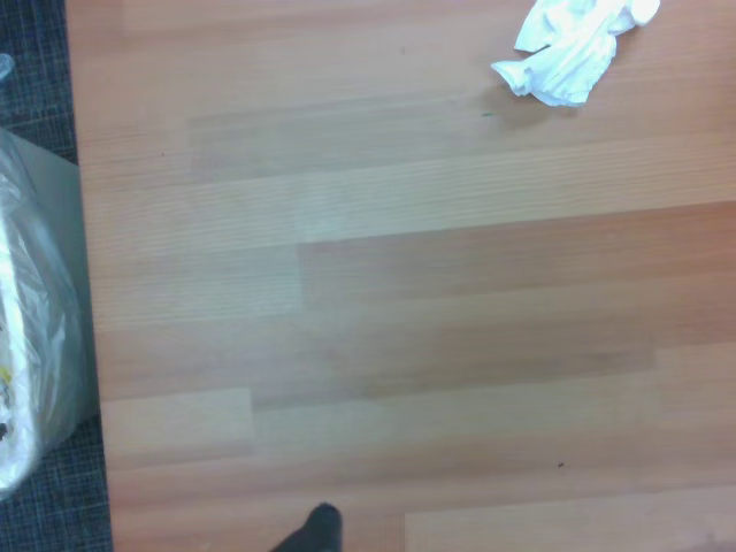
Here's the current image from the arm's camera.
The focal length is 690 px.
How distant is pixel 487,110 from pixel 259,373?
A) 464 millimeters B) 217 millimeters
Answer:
B
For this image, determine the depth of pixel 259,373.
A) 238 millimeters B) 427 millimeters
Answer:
B
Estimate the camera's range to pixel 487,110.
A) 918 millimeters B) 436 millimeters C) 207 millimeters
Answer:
B
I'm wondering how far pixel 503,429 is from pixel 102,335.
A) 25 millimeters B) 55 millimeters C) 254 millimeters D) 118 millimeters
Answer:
C
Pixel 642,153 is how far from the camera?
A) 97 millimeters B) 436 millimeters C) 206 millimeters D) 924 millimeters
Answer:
B
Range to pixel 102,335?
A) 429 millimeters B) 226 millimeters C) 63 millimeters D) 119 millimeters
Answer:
A
